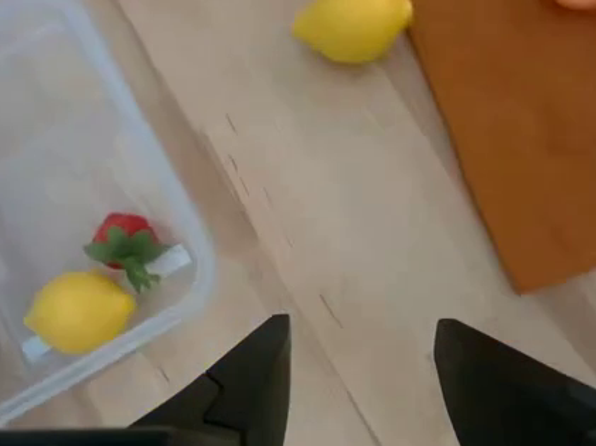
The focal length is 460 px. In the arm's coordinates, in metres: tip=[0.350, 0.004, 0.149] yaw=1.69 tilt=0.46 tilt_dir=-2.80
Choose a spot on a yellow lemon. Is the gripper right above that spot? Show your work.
Yellow lemon: pixel (350, 29)
Where the gripper would land: (363, 316)
Offset right in the image ≈ -0.004 m
Offset up in the image ≈ 0.148 m
Image right, in the arm's axes = (cos(yaw), sin(yaw)) = (cos(1.69), sin(1.69)) = (-0.119, 0.993)
Image up, in the arm's axes = (-sin(yaw), cos(yaw)) = (-0.993, -0.119)
Move = offset right × image right + offset up × image up = -0.004 × (-0.119, 0.993) + 0.148 × (-0.993, -0.119) = (-0.146, -0.022) m
Target = tip + move = (0.350, 0.004) + (-0.146, -0.022) = (0.204, -0.018) m
Length of the move = √((-0.146)² + (-0.022)²) = 0.148 m
Lined up (within 0.02 m)? 0.148 ≥ 0.02, so no
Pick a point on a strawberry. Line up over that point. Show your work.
Strawberry: pixel (126, 247)
Where the gripper would land: (363, 316)
Offset right in the image ≈ -0.121 m
Offset up in the image ≈ 0.037 m
Image right, in the arm's axes = (cos(yaw), sin(yaw)) = (cos(1.69), sin(1.69)) = (-0.119, 0.993)
Image up, in the arm's axes = (-sin(yaw), cos(yaw)) = (-0.993, -0.119)
Move = offset right × image right + offset up × image up = -0.121 × (-0.119, 0.993) + 0.037 × (-0.993, -0.119) = (-0.022, -0.125) m
Target = tip + move = (0.350, 0.004) + (-0.022, -0.125) = (0.328, -0.121) m
Length of the move = √((-0.022)² + (-0.125)²) = 0.127 m
Lined up already (within 0.02 m)? 0.127 ≥ 0.02, so no
